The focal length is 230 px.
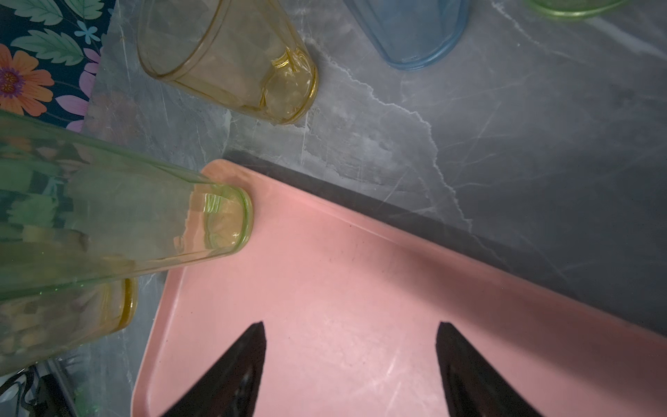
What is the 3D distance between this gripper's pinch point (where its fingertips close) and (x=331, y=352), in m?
0.082

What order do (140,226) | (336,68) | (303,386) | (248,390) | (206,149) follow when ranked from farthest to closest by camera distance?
(206,149) → (336,68) → (303,386) → (140,226) → (248,390)

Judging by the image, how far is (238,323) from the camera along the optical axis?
0.656ft

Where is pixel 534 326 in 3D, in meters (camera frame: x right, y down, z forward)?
(0.092, 0.059, 0.116)

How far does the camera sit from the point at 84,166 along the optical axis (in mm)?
112

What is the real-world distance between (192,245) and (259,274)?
0.055 meters

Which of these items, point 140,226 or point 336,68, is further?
point 336,68

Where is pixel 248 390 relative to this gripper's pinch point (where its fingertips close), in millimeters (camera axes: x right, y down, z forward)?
(-34, 11, -13)

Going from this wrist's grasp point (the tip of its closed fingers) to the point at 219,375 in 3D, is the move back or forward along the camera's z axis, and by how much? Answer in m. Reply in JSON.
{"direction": "back", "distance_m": 0.029}

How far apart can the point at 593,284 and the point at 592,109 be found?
81mm

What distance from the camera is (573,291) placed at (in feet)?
0.374

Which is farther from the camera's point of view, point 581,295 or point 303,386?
point 303,386

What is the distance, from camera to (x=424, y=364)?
136mm

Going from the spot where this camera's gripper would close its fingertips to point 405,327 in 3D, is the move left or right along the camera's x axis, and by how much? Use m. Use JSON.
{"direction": "right", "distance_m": 0.036}

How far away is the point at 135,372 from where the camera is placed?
0.262 m

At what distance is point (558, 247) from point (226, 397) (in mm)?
153

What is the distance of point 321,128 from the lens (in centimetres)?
18.9

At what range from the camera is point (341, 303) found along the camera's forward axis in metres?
0.162

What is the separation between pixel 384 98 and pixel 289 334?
178 mm

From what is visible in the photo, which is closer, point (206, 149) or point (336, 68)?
point (336, 68)

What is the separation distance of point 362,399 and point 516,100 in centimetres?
19.3

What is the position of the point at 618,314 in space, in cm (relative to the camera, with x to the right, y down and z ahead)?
(12.3, 4.9, 10.7)

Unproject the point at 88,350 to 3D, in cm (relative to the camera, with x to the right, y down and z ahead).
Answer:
(-34.7, 18.6, 31.2)

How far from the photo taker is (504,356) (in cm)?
12.0

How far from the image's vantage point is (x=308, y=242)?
0.179m

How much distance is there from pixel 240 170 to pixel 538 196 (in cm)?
21.6

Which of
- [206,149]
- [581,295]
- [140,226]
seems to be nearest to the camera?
[581,295]
